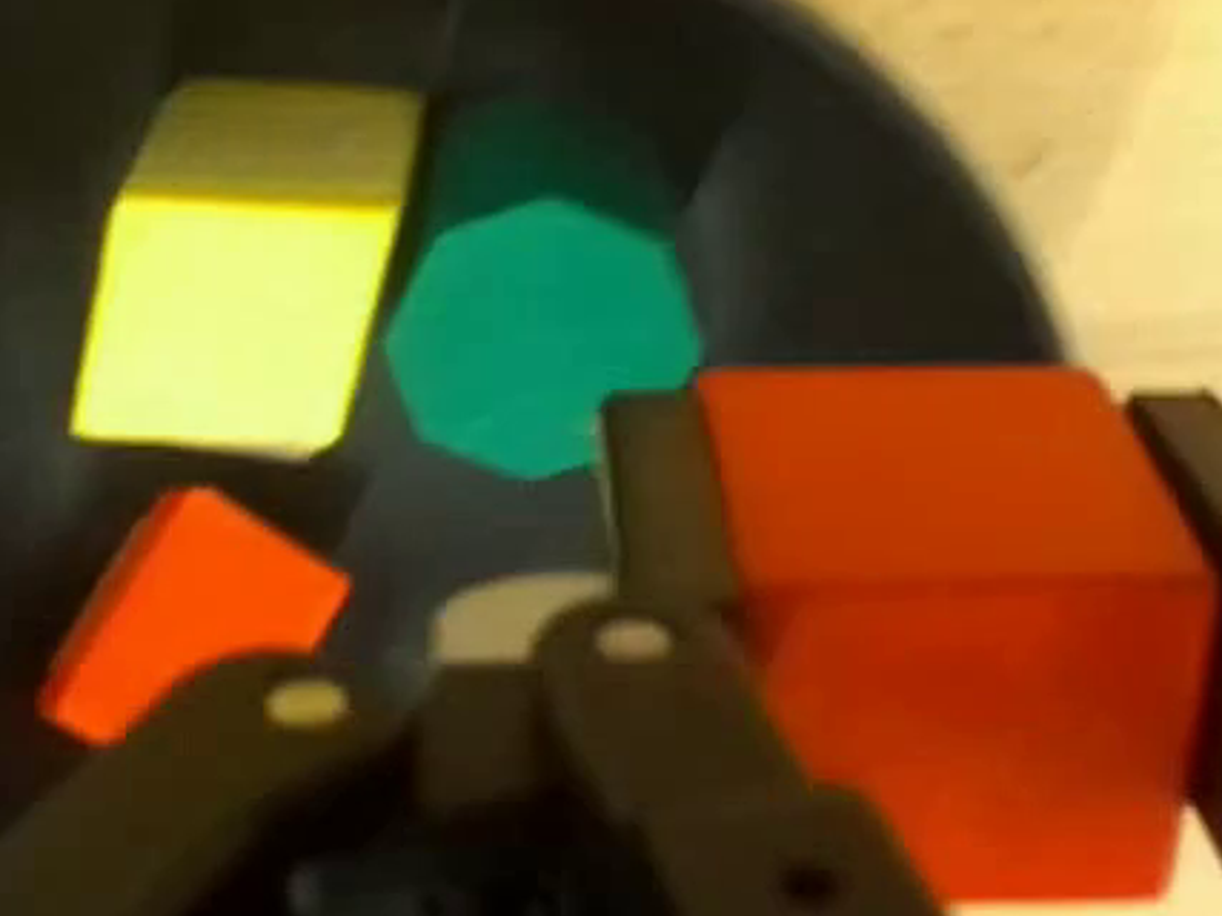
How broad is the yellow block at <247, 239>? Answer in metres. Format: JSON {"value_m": 0.033}
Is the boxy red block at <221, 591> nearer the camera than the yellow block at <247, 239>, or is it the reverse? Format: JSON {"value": "yellow block"}
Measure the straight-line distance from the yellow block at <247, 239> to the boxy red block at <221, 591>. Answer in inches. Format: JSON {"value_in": 2.5}
